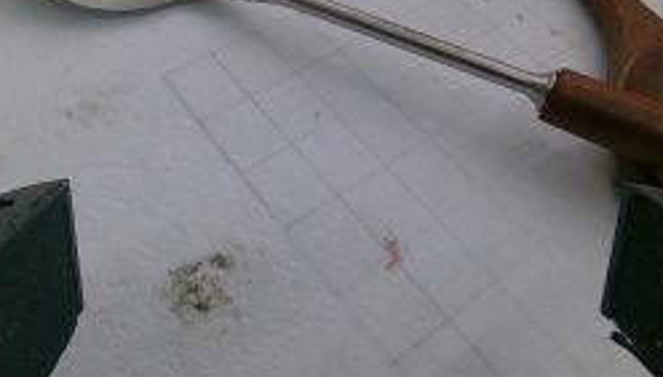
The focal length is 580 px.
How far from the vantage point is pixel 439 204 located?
7.17 inches

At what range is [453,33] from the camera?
22.4cm

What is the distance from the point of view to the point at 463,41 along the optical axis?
0.729ft

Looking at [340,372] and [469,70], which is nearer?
[340,372]

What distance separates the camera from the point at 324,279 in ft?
0.538

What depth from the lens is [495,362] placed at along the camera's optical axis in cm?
15.8

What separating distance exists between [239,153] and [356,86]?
0.050 meters

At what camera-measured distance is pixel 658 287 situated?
86 millimetres

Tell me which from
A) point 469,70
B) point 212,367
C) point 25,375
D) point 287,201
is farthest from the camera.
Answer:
point 469,70

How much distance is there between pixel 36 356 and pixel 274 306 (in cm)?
8.7

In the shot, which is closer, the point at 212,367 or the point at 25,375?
the point at 25,375

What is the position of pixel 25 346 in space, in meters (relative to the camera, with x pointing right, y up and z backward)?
(-0.040, -0.020, -0.072)

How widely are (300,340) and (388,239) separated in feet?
0.133

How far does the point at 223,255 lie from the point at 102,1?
0.114 m

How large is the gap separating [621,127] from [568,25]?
0.077 meters

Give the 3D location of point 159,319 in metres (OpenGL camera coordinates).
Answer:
(-0.046, -0.035, -0.151)

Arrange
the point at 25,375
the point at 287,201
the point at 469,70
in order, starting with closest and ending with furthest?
1. the point at 25,375
2. the point at 287,201
3. the point at 469,70

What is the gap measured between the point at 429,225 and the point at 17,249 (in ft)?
0.418

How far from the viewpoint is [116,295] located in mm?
153

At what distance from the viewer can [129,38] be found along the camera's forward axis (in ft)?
0.665

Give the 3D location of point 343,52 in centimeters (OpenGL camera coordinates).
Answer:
(0.4, 5.0, -21.2)

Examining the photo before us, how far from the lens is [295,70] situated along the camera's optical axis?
0.204 metres

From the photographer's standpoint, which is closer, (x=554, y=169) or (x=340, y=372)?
(x=340, y=372)
